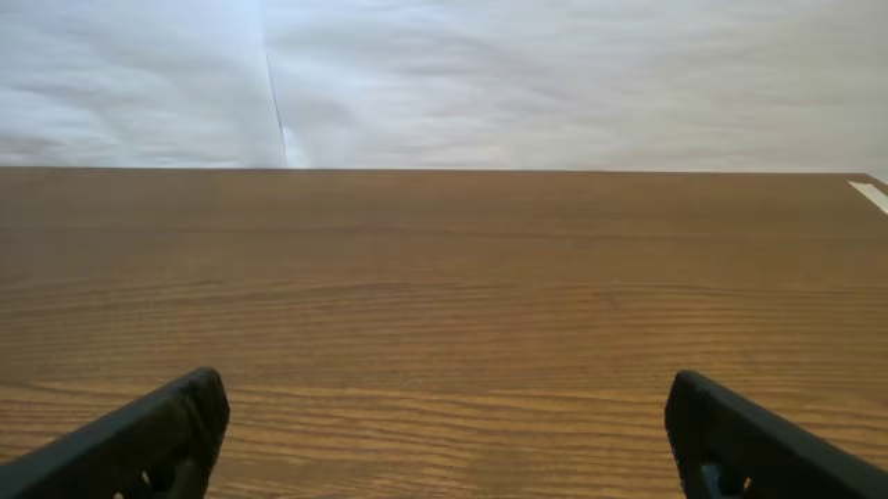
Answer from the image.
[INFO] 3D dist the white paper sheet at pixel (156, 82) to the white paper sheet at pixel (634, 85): 60 cm
